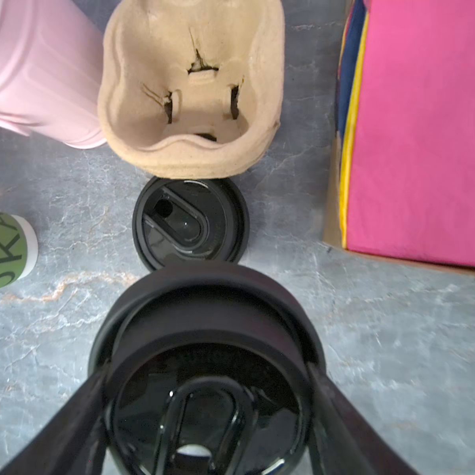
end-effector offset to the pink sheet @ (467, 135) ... 13 cm right, 7 cm up and 8 cm forward
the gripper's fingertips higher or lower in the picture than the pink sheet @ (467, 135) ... lower
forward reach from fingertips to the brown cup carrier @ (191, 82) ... 15 cm
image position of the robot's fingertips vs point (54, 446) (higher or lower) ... higher
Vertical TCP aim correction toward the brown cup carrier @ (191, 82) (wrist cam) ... up
